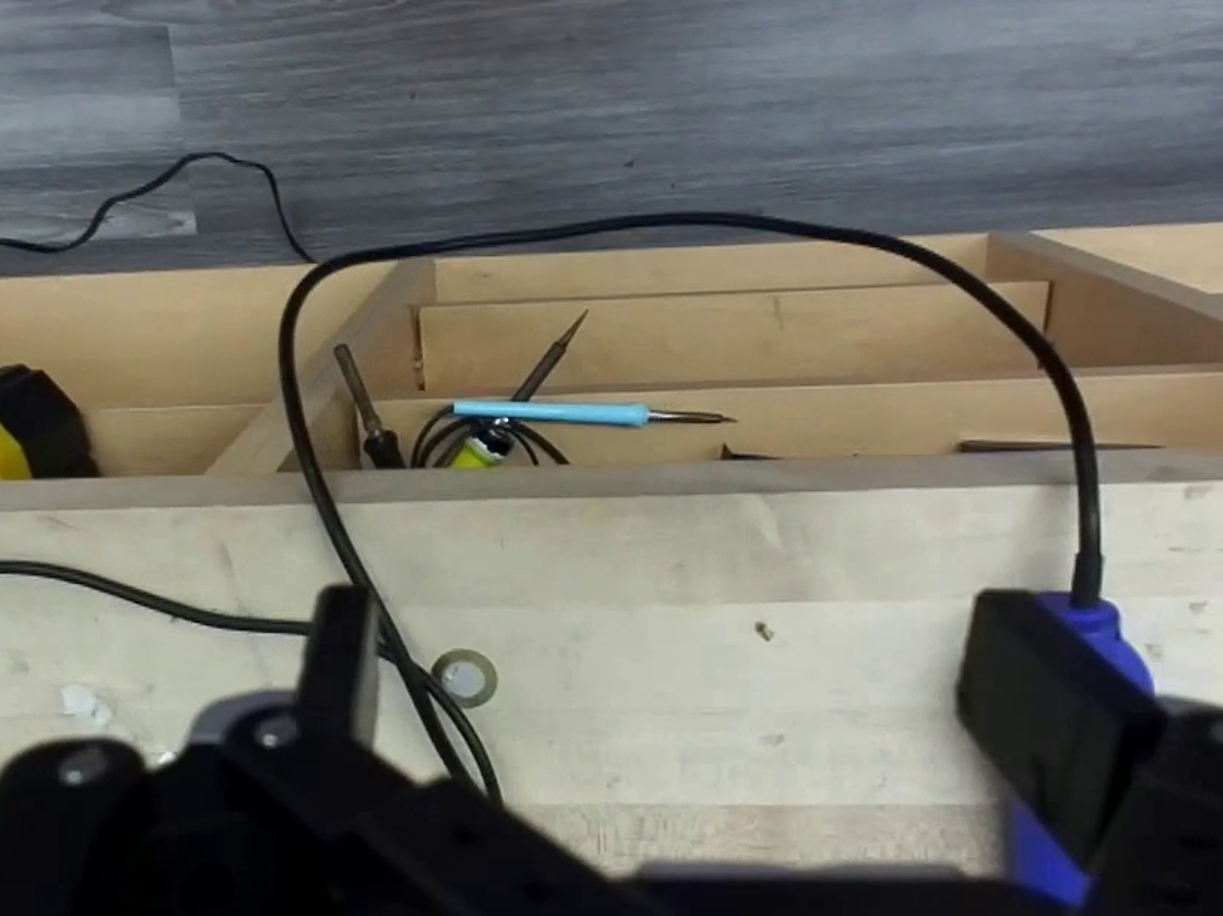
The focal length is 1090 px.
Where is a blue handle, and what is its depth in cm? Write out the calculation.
Position in the image: (624, 414)
Endpoints: (452, 411), (648, 415)
Size in the image = sqrt((648 - 452)^2 + (415 - 411)^2) = 196 px
Physical size ≈ 12.5 cm
Depth = focal length * physical size / size in the image = 1090 * 12.5 / 196 = 69.5 cm
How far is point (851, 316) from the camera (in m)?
1.008
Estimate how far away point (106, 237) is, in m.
1.334
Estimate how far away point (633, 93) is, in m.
1.225
